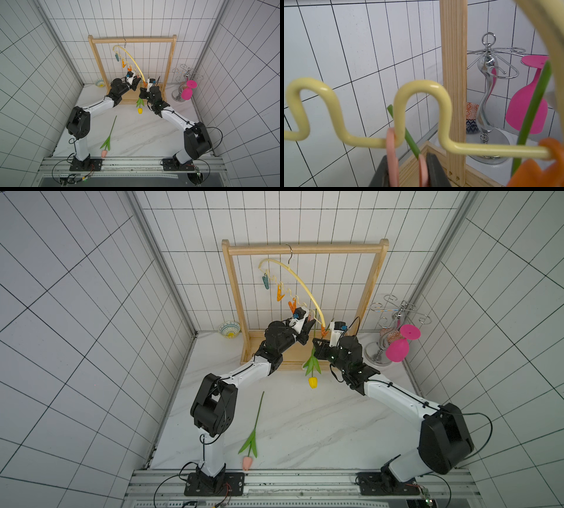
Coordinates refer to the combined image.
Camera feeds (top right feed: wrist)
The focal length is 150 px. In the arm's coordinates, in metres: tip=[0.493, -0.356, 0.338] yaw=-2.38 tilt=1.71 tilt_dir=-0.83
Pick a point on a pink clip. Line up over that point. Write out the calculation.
Pink clip: at (391, 157)
Where the gripper would land: (405, 160)
Offset right in the picture ≈ -0.005 m
Offset up in the picture ≈ -0.015 m (measured in the arm's xy plane; from this camera angle, the point appears above the landing spot)
Picture right, in the arm's axes = (cos(yaw), sin(yaw)) = (cos(-2.38), sin(-2.38)) = (-0.724, -0.690)
Picture up, in the arm's axes = (-sin(yaw), cos(yaw)) = (0.690, -0.724)
Move = offset right * picture right + offset up * picture up = -0.005 * (-0.724, -0.690) + (-0.015) * (0.690, -0.724) = (-0.007, 0.014) m
Goal = tip + move = (0.493, -0.356) + (-0.007, 0.014) = (0.486, -0.342) m
Distance to move = sqrt((-0.007)^2 + 0.014^2) = 0.016 m
Already lined up (within 0.02 m)? 0.016 < 0.02, so yes
